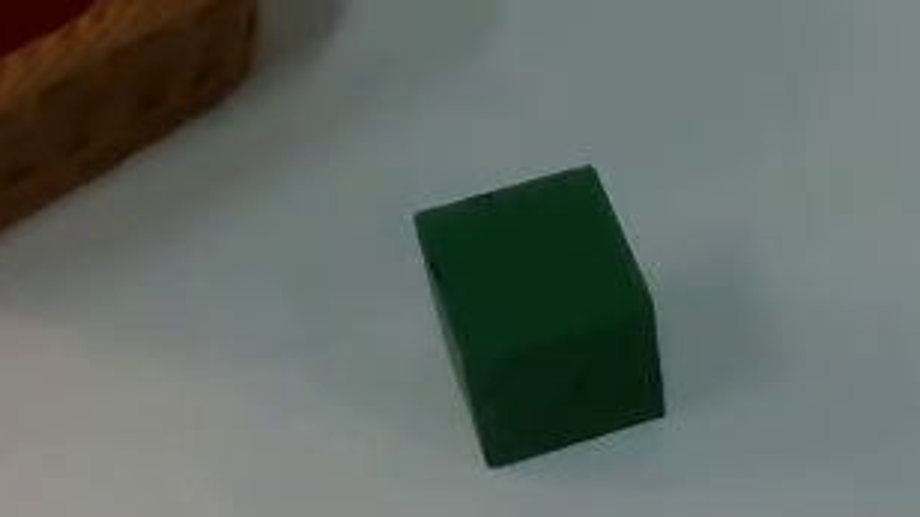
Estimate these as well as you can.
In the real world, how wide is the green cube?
5.0 cm
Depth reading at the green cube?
43.5 cm
